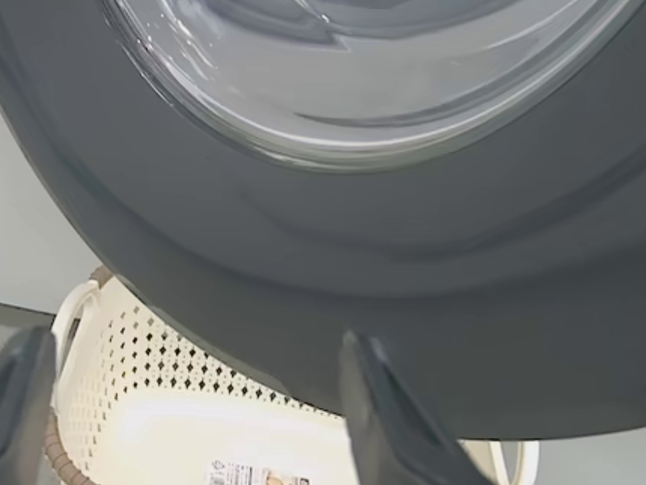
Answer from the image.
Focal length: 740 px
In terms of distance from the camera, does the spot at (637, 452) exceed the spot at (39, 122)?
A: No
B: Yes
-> B: Yes
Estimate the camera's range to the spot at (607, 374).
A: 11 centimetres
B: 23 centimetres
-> B: 23 centimetres
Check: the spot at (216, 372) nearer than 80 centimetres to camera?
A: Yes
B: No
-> A: Yes
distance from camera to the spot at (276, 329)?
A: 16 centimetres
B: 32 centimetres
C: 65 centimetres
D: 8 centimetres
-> B: 32 centimetres
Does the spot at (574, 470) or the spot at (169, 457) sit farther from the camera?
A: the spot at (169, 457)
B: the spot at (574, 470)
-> B: the spot at (574, 470)
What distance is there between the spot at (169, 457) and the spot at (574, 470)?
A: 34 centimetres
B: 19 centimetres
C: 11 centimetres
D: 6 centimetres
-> A: 34 centimetres
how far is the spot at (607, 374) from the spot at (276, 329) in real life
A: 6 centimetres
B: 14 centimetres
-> B: 14 centimetres
